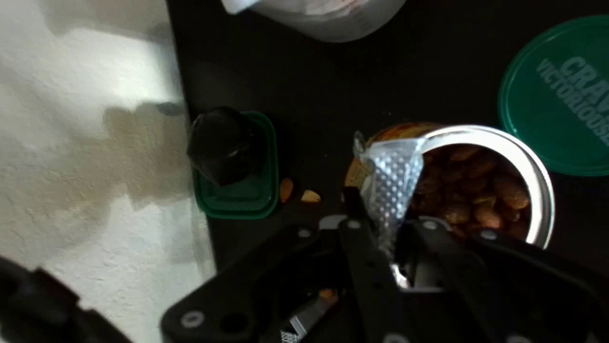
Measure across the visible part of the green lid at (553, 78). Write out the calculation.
Real span ~ 8.1 cm
Endpoints: (553, 27), (553, 170)
Span in the image = 170 - 27 = 143 px
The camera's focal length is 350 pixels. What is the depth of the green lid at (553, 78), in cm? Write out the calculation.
Depth = focal length * real span / span in the image = 350 * 8.1 / 143 = 19.8 cm
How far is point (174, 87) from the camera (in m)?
0.321
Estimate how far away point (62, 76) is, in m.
0.239
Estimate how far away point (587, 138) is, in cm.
19.3
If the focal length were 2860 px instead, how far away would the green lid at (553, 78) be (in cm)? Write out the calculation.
Depth = focal length * real span / span in the image = 2860 * 8.1 / 143 = 162.0 cm
